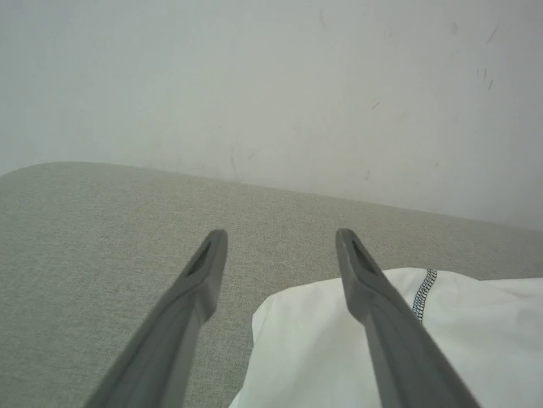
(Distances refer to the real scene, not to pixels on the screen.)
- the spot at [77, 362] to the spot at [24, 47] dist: 54.1cm.
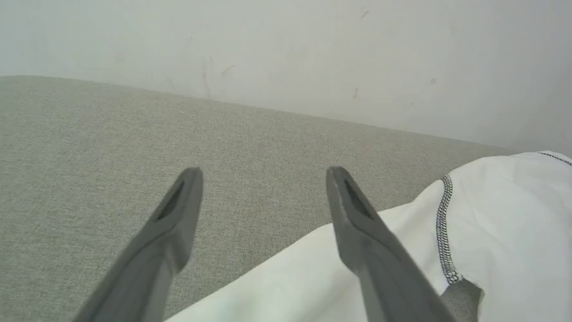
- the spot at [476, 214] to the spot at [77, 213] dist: 30.8cm.
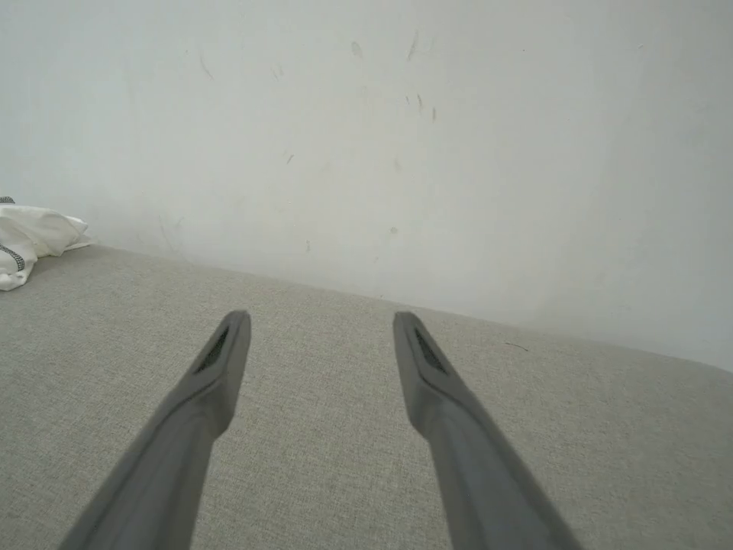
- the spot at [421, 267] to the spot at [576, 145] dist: 23.3cm.
